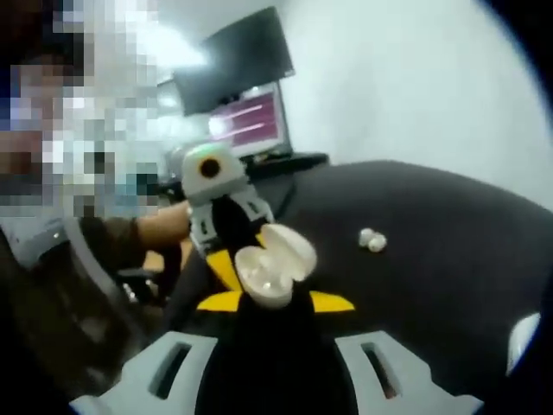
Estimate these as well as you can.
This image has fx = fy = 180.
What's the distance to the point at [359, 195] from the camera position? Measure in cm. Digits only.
31.7
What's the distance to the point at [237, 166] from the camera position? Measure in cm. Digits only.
20.8
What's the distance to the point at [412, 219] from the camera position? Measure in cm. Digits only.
19.5
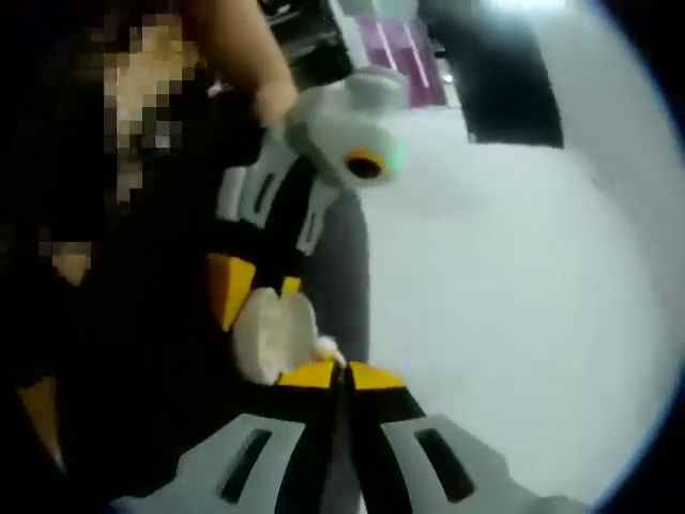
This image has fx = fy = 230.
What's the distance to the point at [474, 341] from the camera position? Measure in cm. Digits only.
57.9
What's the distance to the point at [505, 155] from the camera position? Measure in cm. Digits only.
91.0
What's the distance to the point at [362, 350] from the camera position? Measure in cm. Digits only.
54.4
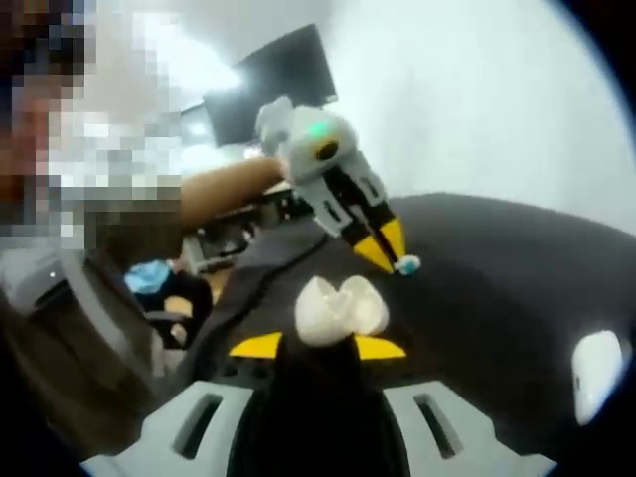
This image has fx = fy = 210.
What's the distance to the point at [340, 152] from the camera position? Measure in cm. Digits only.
18.5
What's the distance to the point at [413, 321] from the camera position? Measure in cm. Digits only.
12.8
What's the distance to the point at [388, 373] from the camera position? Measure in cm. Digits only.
6.7
